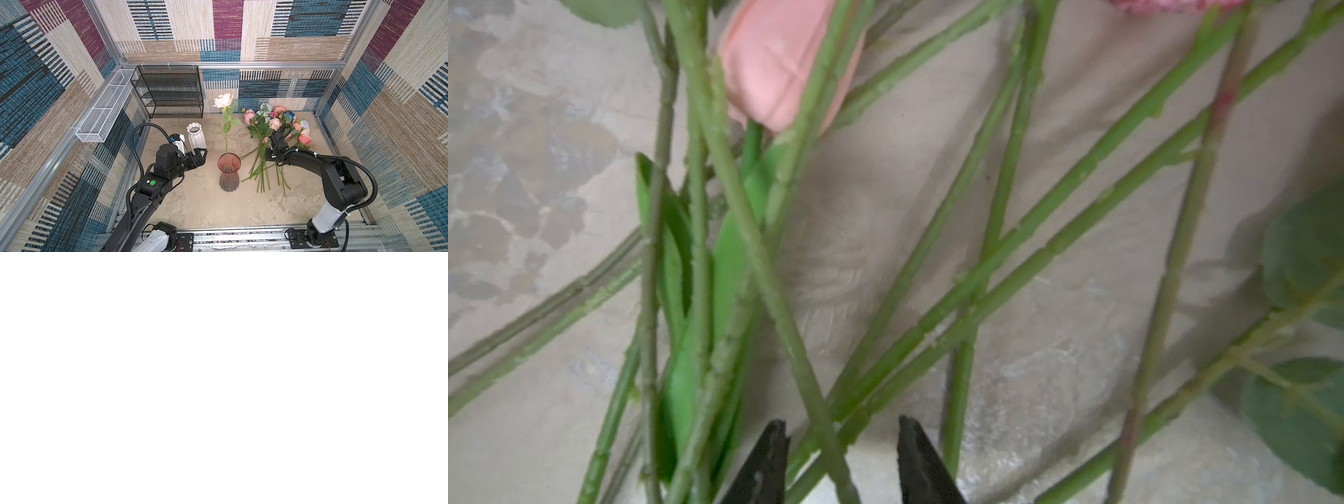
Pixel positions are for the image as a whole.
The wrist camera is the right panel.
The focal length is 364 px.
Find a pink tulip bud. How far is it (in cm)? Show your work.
Pixel: (785, 42)
Opposite edges: (728, 23), (817, 55)
Apparent span = sqrt((817 - 728)^2 + (55 - 23)^2) = 95 px
Physical span ≈ 2.2 cm
Depth = focal length * physical span / apparent span = 364 * 2.2 / 95 = 8.4 cm
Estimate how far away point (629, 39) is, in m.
0.143
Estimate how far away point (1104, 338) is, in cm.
12.3
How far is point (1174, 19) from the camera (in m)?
0.132
